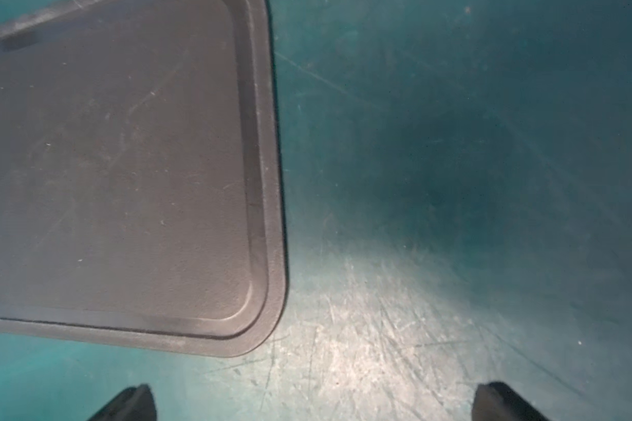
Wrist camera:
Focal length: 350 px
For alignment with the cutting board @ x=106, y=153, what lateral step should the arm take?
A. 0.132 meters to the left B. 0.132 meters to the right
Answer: A
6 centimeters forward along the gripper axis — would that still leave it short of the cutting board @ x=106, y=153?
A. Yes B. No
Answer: A
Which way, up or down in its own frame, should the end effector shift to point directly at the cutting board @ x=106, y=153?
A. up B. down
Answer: A
